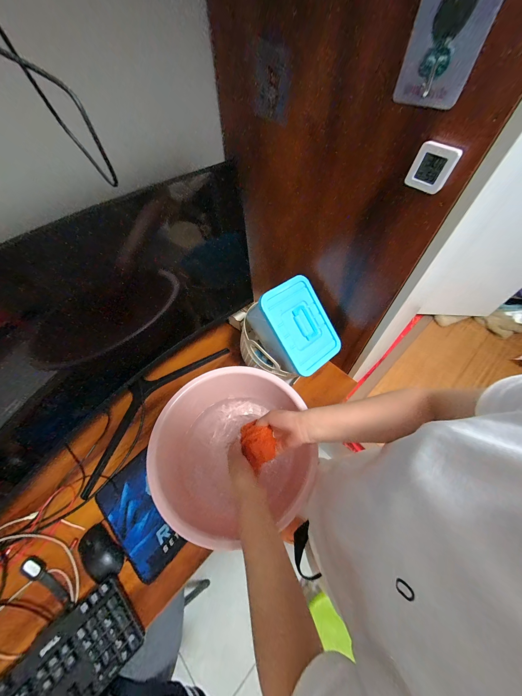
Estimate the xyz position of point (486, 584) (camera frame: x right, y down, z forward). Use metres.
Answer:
(0.148, 0.155, 0.152)

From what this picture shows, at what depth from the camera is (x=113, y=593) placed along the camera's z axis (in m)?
0.454

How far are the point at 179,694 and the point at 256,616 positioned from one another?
583 mm

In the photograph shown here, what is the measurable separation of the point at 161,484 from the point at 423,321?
140.6 centimetres

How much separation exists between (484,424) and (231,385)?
48.0 centimetres

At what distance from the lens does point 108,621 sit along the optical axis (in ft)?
1.429

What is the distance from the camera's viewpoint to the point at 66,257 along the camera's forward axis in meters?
0.571

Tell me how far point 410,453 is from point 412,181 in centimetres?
35.0

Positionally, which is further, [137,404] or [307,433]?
[137,404]

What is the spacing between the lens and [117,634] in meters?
0.430

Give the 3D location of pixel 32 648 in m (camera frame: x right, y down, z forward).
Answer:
(-0.417, 0.549, 0.425)

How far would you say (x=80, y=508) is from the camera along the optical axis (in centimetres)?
55.3

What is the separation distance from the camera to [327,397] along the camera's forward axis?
0.701m

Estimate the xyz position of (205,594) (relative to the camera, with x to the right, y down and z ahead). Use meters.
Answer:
(-0.270, 1.208, 1.140)

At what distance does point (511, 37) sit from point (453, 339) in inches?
50.33

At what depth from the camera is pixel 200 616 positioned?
1.081 meters

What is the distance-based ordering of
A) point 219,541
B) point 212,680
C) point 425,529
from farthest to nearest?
1. point 212,680
2. point 219,541
3. point 425,529

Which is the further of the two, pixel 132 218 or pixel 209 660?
pixel 209 660

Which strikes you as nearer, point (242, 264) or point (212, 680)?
point (242, 264)

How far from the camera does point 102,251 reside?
1.943 feet

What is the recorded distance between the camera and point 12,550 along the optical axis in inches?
20.19

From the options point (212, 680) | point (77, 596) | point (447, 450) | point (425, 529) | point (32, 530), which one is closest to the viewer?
point (425, 529)

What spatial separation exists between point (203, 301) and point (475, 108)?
665mm
